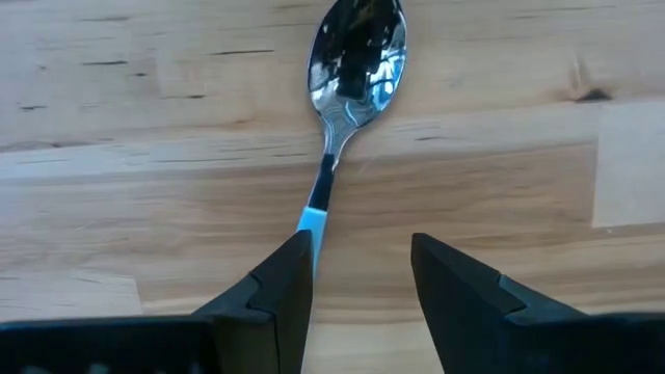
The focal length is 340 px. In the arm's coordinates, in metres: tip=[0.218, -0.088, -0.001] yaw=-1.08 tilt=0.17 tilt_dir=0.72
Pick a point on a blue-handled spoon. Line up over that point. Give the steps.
Blue-handled spoon: at (343, 114)
Where the gripper would land: (370, 232)
Error right in the image ~ -0.010 m
Error up in the image ~ 0.041 m
Image right, in the arm's axes = (cos(yaw), sin(yaw)) = (cos(-1.08), sin(-1.08)) = (0.471, -0.882)
Image up, in the arm's axes = (-sin(yaw), cos(yaw)) = (0.882, 0.471)
Move = error right * image right + error up * image up = -0.010 * (0.471, -0.882) + 0.041 * (0.882, 0.471) = (0.031, 0.028) m
New position = tip + move = (0.218, -0.088) + (0.031, 0.028) = (0.249, -0.060) m
Distance to move = sqrt(0.031**2 + 0.028**2) = 0.042 m
Already lined up (within 0.02 m)? 0.042 >= 0.02, so no
